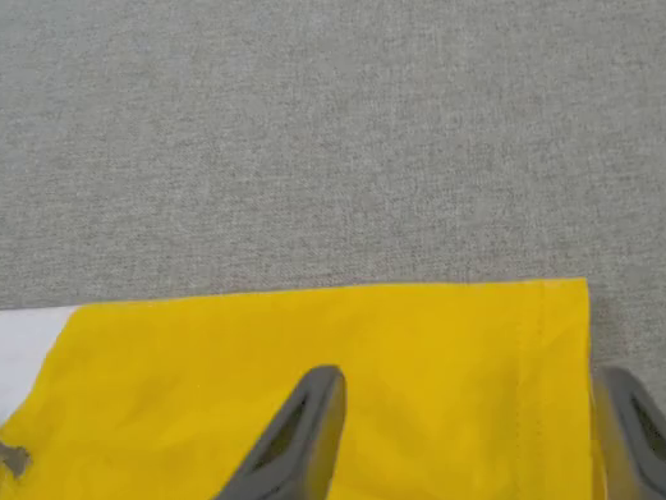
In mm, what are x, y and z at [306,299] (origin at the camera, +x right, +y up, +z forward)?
(-7, -14, 180)

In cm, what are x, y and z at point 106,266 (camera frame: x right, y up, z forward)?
(-7.1, -0.6, 22.0)

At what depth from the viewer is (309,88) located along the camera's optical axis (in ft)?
0.775

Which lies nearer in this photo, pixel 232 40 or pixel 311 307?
pixel 311 307

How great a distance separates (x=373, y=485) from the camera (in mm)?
149

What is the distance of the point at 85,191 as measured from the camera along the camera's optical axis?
241 millimetres

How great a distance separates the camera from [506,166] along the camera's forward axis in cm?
19.2

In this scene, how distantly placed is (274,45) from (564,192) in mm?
132

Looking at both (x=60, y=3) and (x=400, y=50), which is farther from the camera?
(x=60, y=3)

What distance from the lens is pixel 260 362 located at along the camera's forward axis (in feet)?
0.577

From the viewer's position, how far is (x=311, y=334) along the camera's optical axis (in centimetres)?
17.5

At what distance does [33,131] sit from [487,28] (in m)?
0.175

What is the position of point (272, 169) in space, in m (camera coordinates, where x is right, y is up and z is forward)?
(-0.019, 0.026, 0.220)

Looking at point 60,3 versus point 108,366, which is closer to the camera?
point 108,366

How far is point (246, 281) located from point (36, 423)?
0.067 metres

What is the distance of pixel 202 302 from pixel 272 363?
0.095 ft

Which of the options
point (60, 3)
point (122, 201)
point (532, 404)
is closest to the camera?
point (532, 404)

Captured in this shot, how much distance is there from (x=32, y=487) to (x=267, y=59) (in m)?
0.162

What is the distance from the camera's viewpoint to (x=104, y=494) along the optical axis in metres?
0.174

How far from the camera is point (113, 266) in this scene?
0.219 meters

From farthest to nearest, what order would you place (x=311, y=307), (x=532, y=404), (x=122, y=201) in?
(x=122, y=201), (x=311, y=307), (x=532, y=404)

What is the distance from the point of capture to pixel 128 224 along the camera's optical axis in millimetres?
227
